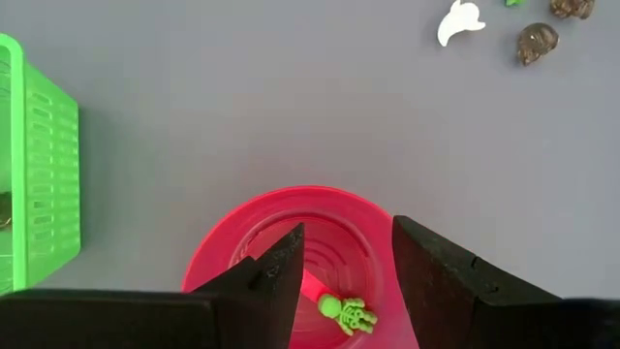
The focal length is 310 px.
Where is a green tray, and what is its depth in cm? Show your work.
Position in the image: (40, 142)
Opposite edges: (40, 73), (40, 280)
Size in pixels = 280 − 73 = 207 px
Physical size ≈ 9.3 cm
Depth = focal length × physical size / size in pixels = 310 × 9.3 / 207 = 13.9 cm
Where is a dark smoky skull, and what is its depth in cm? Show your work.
Position in the image: (539, 38)
Opposite edges: (526, 27), (543, 54)
Size in pixels = √((543 − 526)² + (54 − 27)²) = 32 px
Physical size ≈ 2.0 cm
Depth = focal length × physical size / size in pixels = 310 × 2.0 / 32 = 19.4 cm
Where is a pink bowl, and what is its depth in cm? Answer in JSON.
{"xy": [347, 252], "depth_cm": 18.7}
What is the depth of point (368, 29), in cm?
19.8
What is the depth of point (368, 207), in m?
0.149
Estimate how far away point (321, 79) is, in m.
0.195
